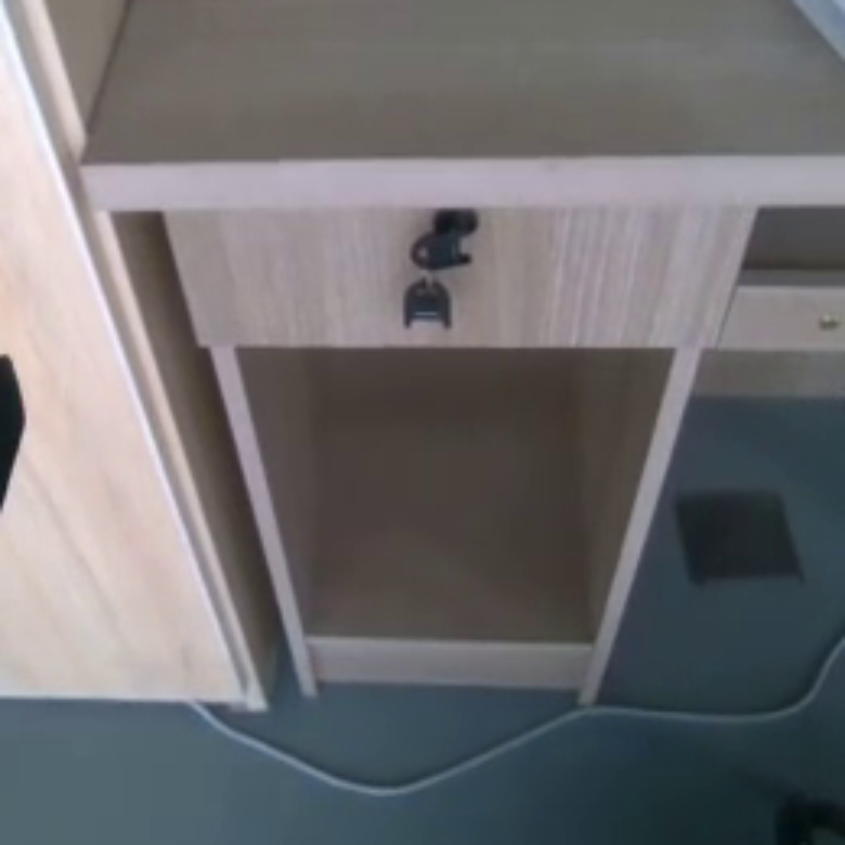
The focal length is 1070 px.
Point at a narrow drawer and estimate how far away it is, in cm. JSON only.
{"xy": [580, 277], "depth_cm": 56.8}
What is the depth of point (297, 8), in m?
0.572
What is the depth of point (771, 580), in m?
1.136
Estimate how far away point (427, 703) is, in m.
1.073
